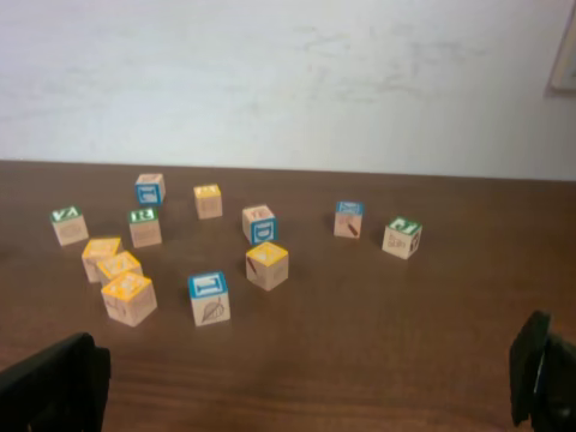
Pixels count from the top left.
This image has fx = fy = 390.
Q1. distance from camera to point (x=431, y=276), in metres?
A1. 0.395 metres

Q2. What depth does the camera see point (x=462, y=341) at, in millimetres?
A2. 321 millimetres

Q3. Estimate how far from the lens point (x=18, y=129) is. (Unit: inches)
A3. 24.6 inches

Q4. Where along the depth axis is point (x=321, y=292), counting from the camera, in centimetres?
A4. 37.3 centimetres

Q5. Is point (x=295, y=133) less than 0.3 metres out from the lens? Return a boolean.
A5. false

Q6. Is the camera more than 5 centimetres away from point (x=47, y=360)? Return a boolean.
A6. true

